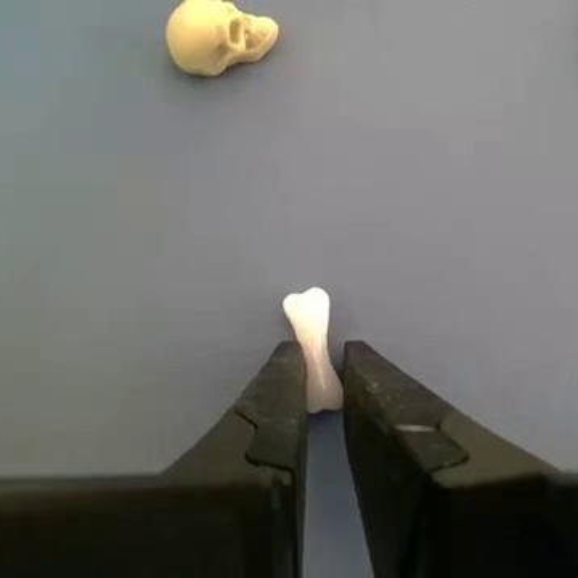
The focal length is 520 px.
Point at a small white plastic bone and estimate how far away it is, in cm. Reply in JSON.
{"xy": [305, 305], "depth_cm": 11.1}
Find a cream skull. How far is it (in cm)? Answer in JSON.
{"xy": [219, 37], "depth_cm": 11.2}
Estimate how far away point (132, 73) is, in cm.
12.2
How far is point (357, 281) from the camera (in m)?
0.12
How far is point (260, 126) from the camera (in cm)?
12.1
